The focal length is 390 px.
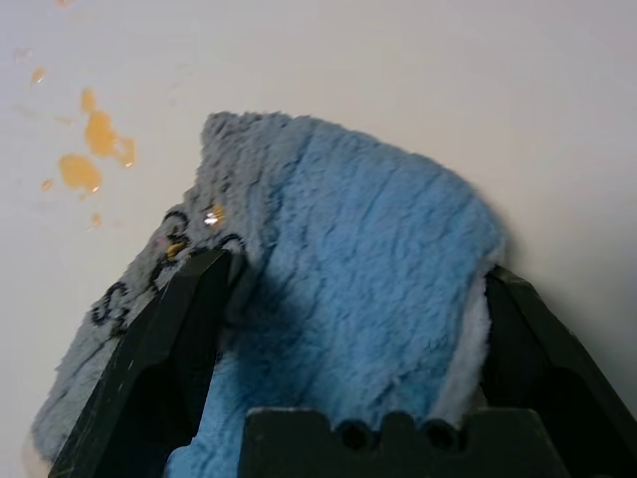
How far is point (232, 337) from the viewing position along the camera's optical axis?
4.41 inches

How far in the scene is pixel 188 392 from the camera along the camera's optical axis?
8.3cm

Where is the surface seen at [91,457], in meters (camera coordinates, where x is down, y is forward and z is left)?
(0.033, 0.058, 0.033)

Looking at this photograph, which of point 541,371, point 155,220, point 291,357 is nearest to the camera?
point 541,371

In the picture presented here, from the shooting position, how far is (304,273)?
0.374 ft

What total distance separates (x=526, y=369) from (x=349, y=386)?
0.140 feet

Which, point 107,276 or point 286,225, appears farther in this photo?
point 107,276

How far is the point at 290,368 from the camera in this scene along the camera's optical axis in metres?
0.109

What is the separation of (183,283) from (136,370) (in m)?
0.027

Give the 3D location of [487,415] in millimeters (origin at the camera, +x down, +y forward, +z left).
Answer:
(28, 62, -28)

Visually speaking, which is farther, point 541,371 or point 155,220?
point 155,220

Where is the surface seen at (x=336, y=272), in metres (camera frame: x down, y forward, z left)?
(0.010, 0.113, -0.007)

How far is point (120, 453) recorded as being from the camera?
0.063 metres

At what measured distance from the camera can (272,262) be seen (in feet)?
0.378

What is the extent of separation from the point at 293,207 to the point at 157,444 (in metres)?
0.070

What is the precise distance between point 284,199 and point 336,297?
3.3cm

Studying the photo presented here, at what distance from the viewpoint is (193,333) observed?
0.289ft

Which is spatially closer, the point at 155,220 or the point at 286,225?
the point at 286,225

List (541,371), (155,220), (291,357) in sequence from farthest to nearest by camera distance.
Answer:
(155,220), (291,357), (541,371)

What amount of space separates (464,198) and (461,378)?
0.048 meters

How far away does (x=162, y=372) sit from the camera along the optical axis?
7.4 cm

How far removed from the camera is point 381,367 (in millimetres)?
103
